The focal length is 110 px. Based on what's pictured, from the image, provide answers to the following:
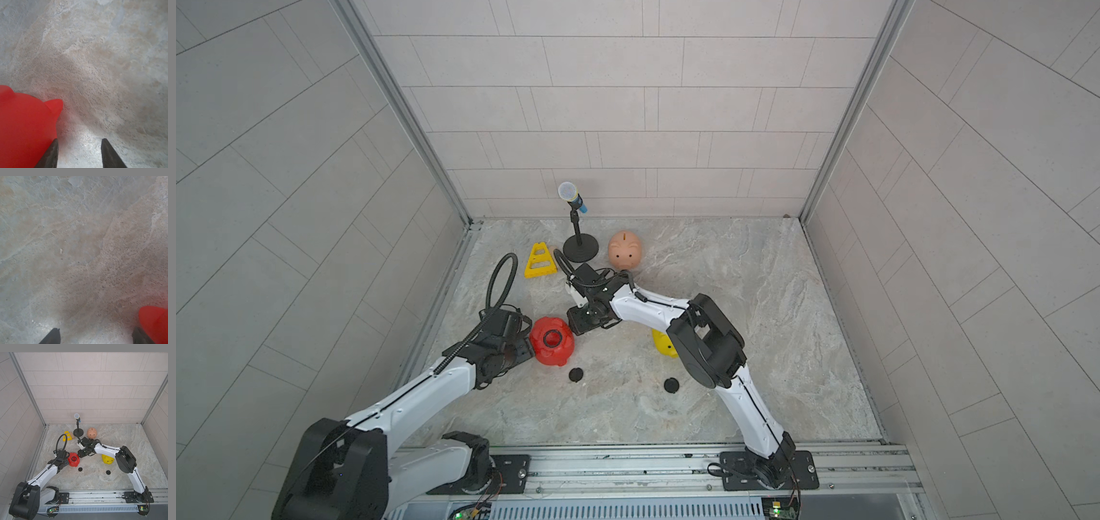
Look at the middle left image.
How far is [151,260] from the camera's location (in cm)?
12.3

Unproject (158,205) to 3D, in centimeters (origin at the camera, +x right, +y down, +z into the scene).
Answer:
(9.1, -6.1, 13.0)

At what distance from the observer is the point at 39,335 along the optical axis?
0.119 metres

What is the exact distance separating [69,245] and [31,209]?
0.179 ft

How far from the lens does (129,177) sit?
134 millimetres

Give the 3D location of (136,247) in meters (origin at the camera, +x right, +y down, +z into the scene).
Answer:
(0.062, -0.013, 0.125)

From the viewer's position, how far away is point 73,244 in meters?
0.128

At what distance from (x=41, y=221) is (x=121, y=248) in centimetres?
9.2

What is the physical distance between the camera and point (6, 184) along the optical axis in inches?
5.38

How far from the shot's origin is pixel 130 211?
13.0 centimetres

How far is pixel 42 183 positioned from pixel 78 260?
0.089 meters

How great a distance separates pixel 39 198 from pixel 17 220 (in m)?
0.033

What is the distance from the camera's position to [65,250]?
127mm

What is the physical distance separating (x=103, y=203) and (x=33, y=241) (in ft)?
0.286

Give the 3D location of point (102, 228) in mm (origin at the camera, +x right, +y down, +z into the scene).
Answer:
(22, -32, 129)

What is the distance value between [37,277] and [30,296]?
0.020m

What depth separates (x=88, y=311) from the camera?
119 millimetres

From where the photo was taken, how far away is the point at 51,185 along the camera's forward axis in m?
0.135
